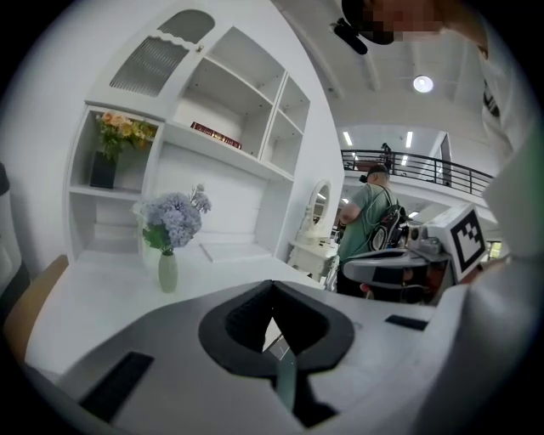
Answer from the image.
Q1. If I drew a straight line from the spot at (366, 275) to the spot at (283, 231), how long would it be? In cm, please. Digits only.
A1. 114.8

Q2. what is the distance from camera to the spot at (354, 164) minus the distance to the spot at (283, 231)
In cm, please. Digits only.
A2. 256.0

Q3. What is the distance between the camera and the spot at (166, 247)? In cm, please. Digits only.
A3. 24.9

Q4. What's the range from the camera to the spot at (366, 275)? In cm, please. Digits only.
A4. 12.7

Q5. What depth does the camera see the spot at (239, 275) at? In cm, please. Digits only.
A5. 52.1

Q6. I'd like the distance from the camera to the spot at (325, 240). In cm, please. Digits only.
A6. 173.2

